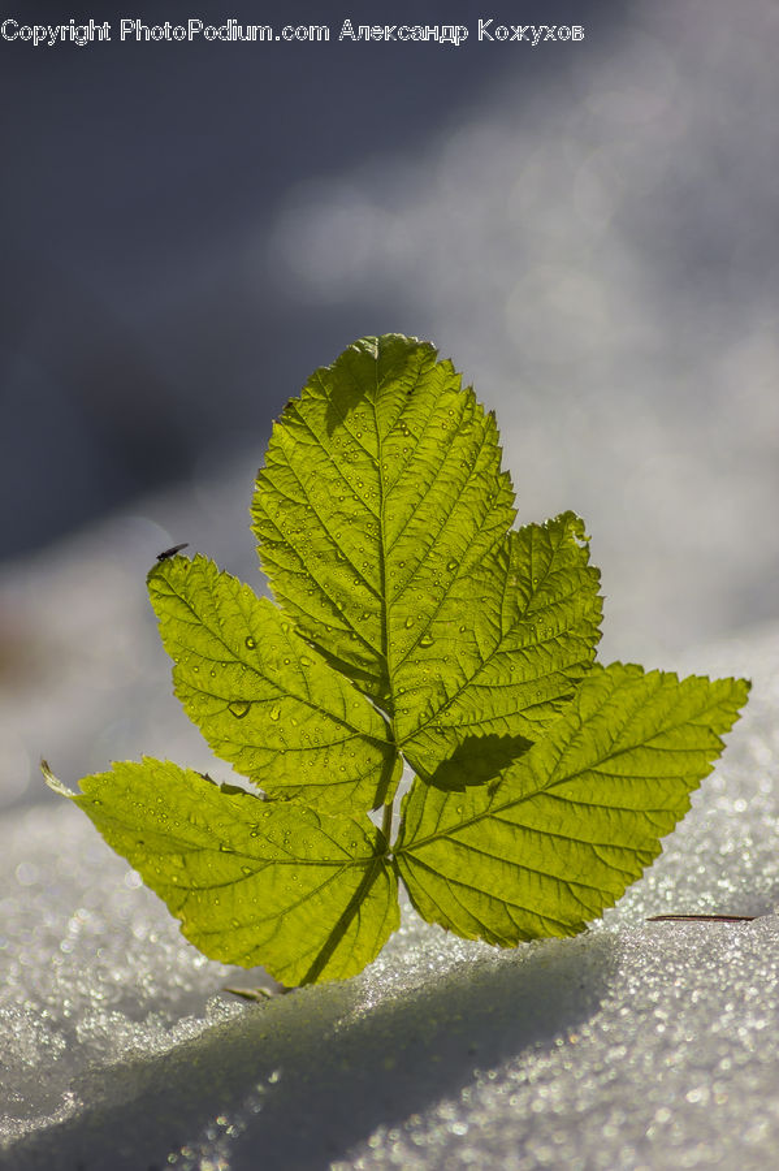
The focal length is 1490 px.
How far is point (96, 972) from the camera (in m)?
0.280
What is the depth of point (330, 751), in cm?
22.4
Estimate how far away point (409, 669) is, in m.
0.221
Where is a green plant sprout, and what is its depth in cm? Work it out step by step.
Position in the image: (398, 694)
Edges: (372, 959), (435, 350)
Apparent size = sqrt((435 - 372)^2 + (959 - 350)^2) = 612 px
Physical size: about 9.0 cm
Depth = focal length * physical size / apparent size = 1490 * 9.0 / 612 = 21.9 cm
